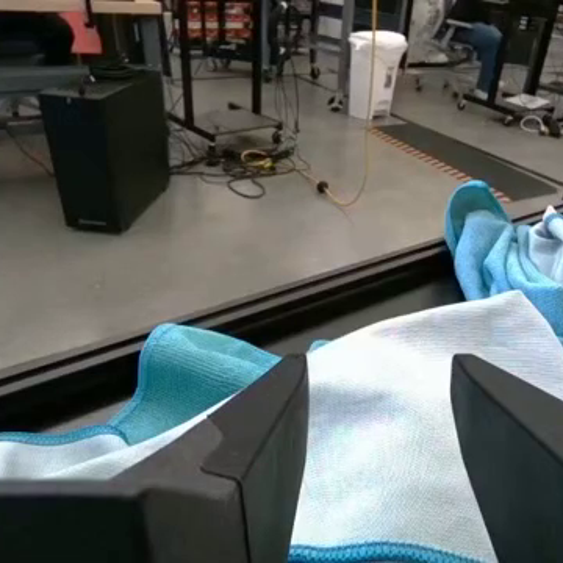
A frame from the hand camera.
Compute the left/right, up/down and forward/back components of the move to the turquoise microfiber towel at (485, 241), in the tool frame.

right by 10.6 centimetres, down by 4.7 centimetres, forward by 29.0 centimetres

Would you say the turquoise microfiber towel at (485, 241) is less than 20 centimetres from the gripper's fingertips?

no

